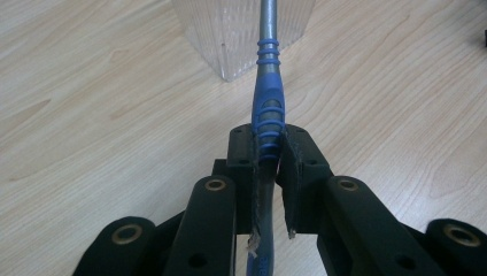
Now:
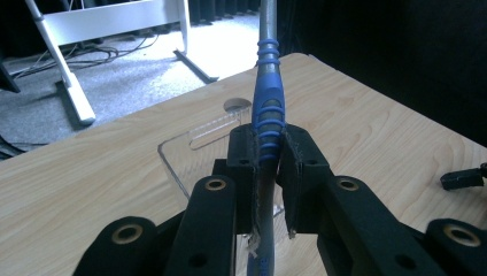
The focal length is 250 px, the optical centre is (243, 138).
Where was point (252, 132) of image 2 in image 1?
on the gripper
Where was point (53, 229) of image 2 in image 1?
[51, 45]
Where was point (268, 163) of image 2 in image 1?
moved
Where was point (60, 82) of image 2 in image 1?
out of view
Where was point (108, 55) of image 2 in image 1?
out of view
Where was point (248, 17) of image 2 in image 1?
out of view
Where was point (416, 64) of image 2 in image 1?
out of view
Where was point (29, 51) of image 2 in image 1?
out of view
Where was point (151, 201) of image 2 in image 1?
[146, 18]
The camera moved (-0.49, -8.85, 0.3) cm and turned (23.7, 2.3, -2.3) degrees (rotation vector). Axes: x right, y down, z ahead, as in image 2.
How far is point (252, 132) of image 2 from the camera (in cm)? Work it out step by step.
Same point in image 1: it moves with the camera, so can't triangulate
Estimated depth ≈ 10.2 cm
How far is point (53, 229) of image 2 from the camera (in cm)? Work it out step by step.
Same point in image 1: (51, 45)
Lens distortion: small
With the camera's turn undone = (51, 45) rotated by (-23.7, -2.3, 2.3) degrees = (50, 144)
Parallax in y = 144 - 229 = -85 px
Pixels from centre = 144 - 138 = 6 px
Depth = (focal length * move down - pixels from centre * move ahead) / parallax = (250 * (-8.85) - 6 * 0.3) / (-85) = (-2212.5 - 1.8) / (-85) = -2214.3 / (-85) = 26.1 cm
